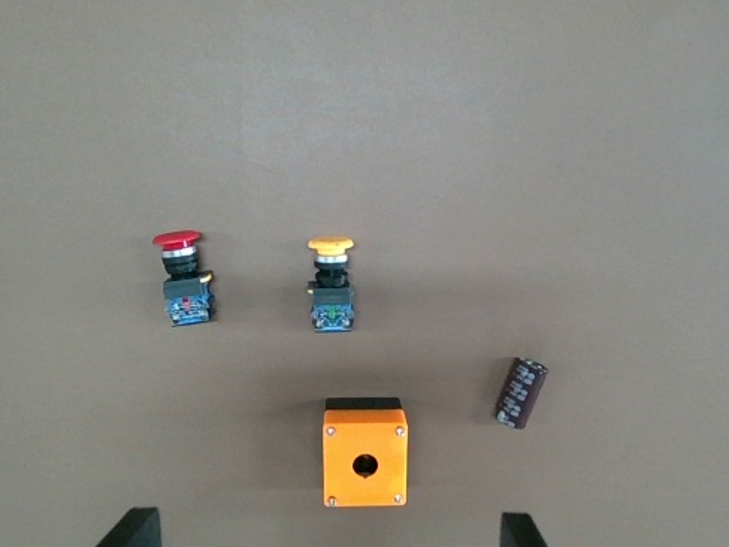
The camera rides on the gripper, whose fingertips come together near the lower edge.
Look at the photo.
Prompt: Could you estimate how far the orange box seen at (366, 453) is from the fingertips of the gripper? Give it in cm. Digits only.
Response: 34.0

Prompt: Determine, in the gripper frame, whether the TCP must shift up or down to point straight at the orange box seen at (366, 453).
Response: down

